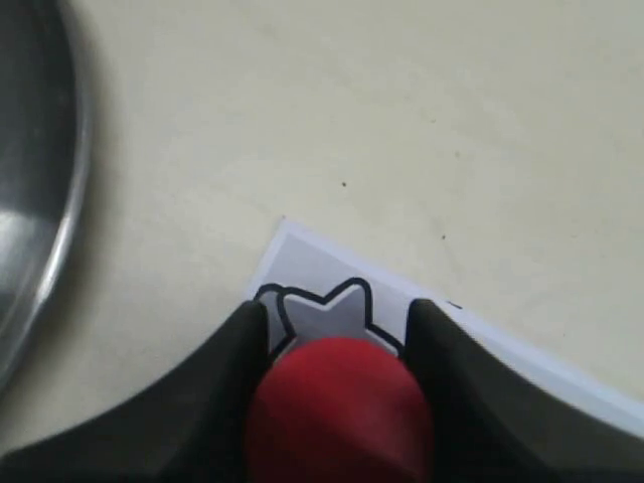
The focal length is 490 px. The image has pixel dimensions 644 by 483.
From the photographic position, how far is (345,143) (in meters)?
0.164

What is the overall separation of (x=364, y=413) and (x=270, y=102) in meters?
0.111

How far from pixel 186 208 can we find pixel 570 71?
138 mm

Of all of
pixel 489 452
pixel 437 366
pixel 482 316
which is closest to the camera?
pixel 489 452

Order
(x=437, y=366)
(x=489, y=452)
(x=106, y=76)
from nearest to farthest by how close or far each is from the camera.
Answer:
1. (x=489, y=452)
2. (x=437, y=366)
3. (x=106, y=76)

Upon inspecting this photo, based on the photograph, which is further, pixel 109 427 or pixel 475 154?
pixel 475 154

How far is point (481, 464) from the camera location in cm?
6.8

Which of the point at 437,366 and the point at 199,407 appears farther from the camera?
the point at 437,366

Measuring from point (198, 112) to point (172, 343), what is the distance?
7.5 centimetres

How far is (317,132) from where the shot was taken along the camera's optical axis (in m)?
0.165

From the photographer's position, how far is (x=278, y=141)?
0.164m

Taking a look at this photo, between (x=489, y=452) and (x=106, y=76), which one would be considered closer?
(x=489, y=452)

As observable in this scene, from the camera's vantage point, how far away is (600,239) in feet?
0.512

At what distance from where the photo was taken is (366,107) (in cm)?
16.8

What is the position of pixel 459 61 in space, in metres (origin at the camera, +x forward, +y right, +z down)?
(0.174, 0.048, -0.056)

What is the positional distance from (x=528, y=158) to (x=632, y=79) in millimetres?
49

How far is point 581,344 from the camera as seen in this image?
0.147m

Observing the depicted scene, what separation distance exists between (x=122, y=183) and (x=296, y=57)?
0.237 feet

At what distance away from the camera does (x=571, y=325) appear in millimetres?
149

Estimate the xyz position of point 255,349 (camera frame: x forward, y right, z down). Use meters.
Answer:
(0.100, -0.013, 0.026)

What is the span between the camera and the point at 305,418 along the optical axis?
0.089 m

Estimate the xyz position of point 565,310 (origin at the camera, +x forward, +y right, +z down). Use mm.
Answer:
(150, 73, 27)

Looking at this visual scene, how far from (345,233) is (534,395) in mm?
87
